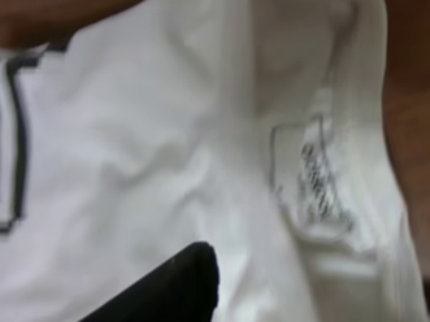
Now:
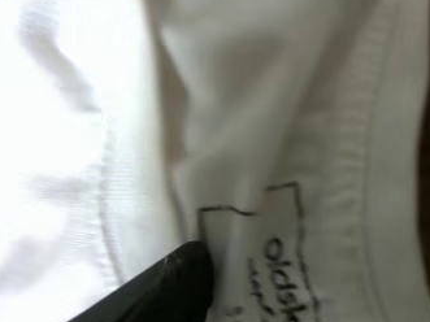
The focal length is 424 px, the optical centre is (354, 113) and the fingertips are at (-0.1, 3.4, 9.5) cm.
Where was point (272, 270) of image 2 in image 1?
[306, 160]
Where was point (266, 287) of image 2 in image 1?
[303, 174]
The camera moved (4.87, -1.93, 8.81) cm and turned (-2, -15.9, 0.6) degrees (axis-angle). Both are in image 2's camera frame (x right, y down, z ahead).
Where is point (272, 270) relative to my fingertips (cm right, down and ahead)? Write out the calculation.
In image 1: (306, 160)
Lens distortion: small
Without the rotation = (306, 160) rotated by (2, 15.9, -0.6) degrees = (425, 145)
Parallax in x = 425 - 272 = 153 px
Pixels from centre = 425 - 354 = 71 px
Depth = (focal length * move right - pixels from centre * move ahead) / parallax = (424 * 4.87 - 71 * 8.81) / 153 = (2064.88 - 625.51) / 153 = 1439.37 / 153 = 9.4 cm
Right of the camera = (x - centre x) * depth / focal length = (272 - 354) * 9.4 / 424 = -1.8 cm
Down from the camera = (y - centre y) * depth / focal length = (270 - 113) * 9.4 / 424 = 3.5 cm
From the fingertips = (right, down, depth) - fingertips = (-1.8, 3.5, 9.4) - (-0.1, 3.4, 9.5) = (-1.7, 0.1, -0.1) cm
Between the fingers? yes
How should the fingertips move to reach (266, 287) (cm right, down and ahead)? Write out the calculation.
In image 1: (303, 174)
Lens distortion: small
Without the rotation = (303, 174) rotated by (2, 15.9, -0.6) degrees = (422, 159)
Parallax in x = 422 - 266 = 156 px
Pixels from centre = 422 - 354 = 68 px
Depth = (focal length * move right - pixels from centre * move ahead) / parallax = (424 * 4.87 - 68 * 8.81) / 156 = (2064.88 - 599.08) / 156 = 1465.8 / 156 = 9.4 cm
Right of the camera = (x - centre x) * depth / focal length = (266 - 354) * 9.4 / 424 = -2.0 cm
Down from the camera = (y - centre y) * depth / focal length = (287 - 113) * 9.4 / 424 = 3.9 cm
From the fingertips = (right, down, depth) - fingertips = (-2.0, 3.9, 9.4) - (-0.1, 3.4, 9.5) = (-1.9, 0.5, -0.1) cm
Between the fingers? yes
